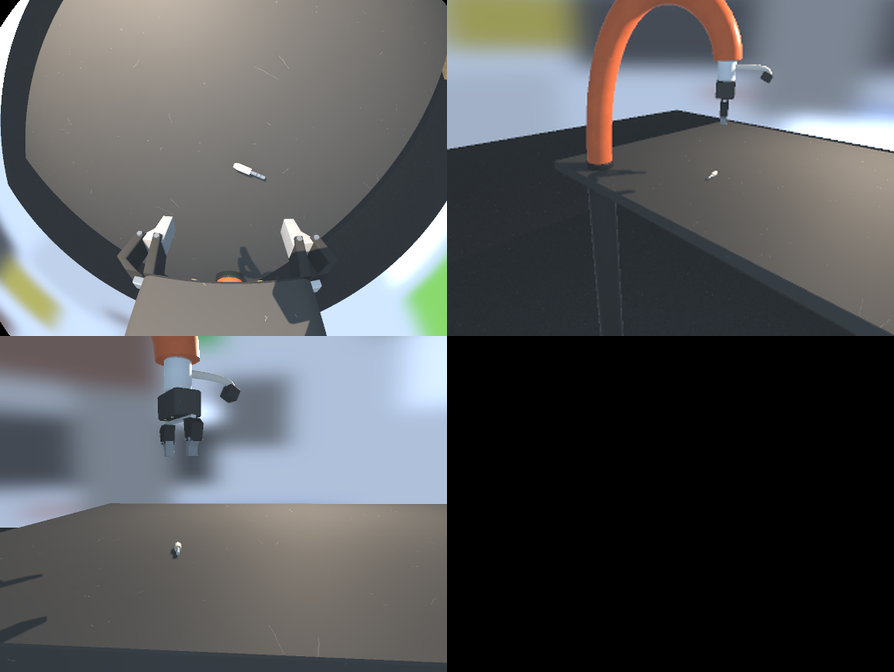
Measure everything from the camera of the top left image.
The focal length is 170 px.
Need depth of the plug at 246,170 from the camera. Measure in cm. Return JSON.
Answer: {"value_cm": 29.1}
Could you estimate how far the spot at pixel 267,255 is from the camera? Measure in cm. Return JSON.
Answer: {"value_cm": 39.5}
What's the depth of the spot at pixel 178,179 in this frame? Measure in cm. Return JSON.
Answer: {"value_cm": 32.1}
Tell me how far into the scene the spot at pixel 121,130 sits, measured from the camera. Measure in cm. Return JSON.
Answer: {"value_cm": 28.7}
